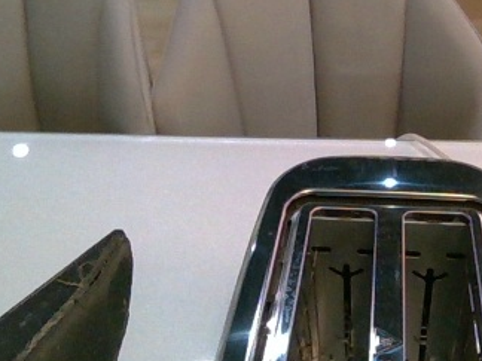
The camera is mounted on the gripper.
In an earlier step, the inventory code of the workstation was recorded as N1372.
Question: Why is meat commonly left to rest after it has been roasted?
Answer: Resting helps the meat retain its juices when it is carved.

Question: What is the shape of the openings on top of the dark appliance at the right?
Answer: The openings are elongated rectangles with rounded corners.

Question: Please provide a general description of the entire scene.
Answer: A dark, glossy toaster with shiny metallic trim stands on a smooth white surface, and its two slots are visible from above. A dark gripper finger extends into view at the lower left. Beige, padded-looking panels fill the background.

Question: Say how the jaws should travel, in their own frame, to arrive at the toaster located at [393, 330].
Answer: Right by 0.9 inches / down by 6.0 inches / forward by 4.5 inches

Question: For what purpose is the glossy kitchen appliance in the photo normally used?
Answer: Toasting slices of bread.

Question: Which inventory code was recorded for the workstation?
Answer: The recorded inventory code was N1372.

